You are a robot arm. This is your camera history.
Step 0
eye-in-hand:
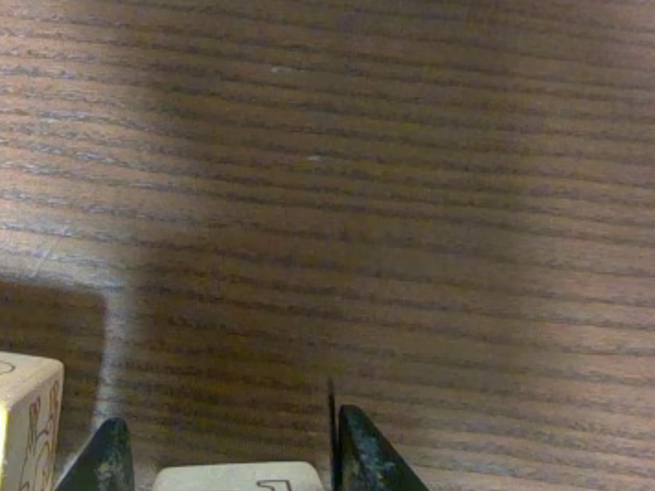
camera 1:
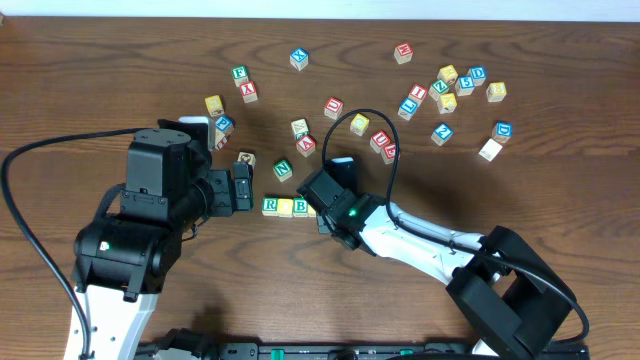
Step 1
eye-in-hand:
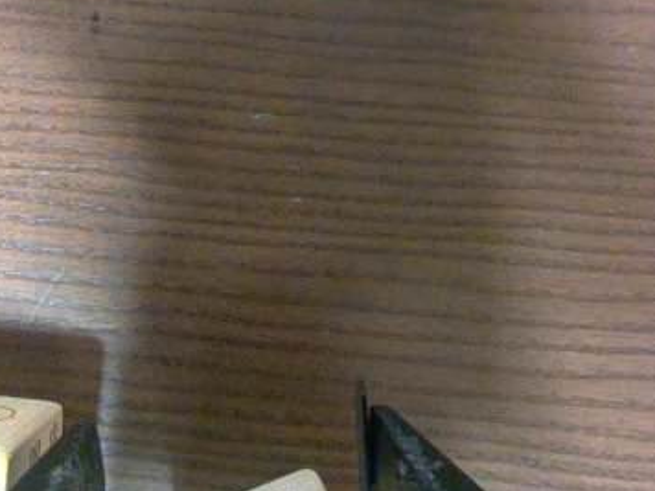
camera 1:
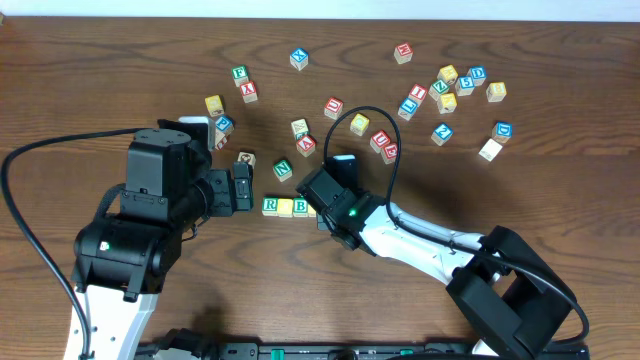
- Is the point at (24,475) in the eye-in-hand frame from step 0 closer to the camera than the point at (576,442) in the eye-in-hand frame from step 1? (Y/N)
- Y.
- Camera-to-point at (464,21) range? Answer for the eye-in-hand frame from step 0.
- 4.7 inches.
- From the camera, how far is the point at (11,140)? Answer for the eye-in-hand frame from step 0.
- 4.1 inches.
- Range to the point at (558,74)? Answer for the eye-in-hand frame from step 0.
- 4.8 inches.
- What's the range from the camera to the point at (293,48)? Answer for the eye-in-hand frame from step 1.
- 4.7 inches.
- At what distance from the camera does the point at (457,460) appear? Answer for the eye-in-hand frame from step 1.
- 4.8 inches.
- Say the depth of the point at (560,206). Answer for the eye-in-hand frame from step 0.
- 4.8 inches.
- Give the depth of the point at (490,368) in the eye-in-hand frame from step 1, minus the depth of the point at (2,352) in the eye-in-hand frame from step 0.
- 0.8 inches.
